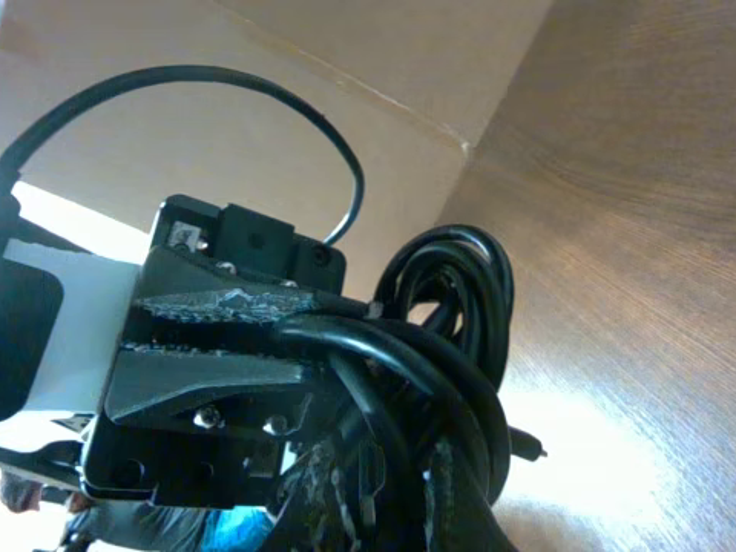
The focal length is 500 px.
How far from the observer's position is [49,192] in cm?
89.5

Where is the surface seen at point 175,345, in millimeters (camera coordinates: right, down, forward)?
(-58, 21, 155)

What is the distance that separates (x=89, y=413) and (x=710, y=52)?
1.703 ft

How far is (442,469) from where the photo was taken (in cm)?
7.5

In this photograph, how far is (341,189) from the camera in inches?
36.69

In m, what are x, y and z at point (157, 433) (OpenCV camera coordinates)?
(-0.064, 0.048, 0.155)

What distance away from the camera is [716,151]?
1.183 ft

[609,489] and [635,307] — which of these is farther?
[635,307]

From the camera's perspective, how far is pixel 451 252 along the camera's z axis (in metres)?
0.13

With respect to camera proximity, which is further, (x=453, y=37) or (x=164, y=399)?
(x=453, y=37)

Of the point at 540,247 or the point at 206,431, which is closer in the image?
the point at 206,431

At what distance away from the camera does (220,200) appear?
0.92 meters

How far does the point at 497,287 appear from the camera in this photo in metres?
0.12

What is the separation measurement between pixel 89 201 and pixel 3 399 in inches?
34.50

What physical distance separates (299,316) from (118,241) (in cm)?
92.9

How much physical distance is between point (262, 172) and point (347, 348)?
849 mm

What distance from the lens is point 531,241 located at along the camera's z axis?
1.895 feet

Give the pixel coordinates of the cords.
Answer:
(446, 331)
